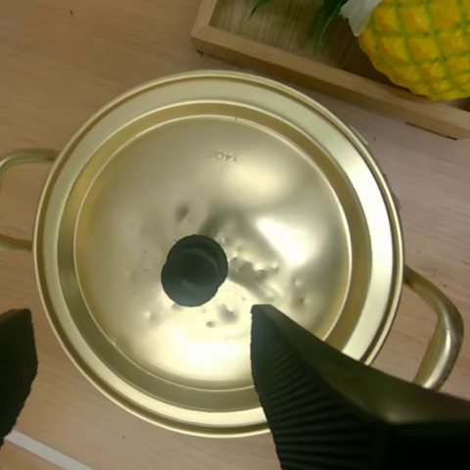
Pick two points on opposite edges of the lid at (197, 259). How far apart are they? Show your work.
Physical size ≈ 17.0 cm
Endpoints: (64, 348), (365, 149)
Size in the image = √((365 − 64)² + (348 − 149)²) = 361 px
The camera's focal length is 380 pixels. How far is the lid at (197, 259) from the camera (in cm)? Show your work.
Distance = focal length × physical size ÷ size in the image = 380 × 17.0 ÷ 361 = 17.9 cm
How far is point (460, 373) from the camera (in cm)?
23.1
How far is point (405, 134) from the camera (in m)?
0.220
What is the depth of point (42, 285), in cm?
19.3
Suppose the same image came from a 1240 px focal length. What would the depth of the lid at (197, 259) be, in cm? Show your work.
Distance = focal length × physical size ÷ size in the image = 1240 × 17.0 ÷ 361 = 58.4 cm
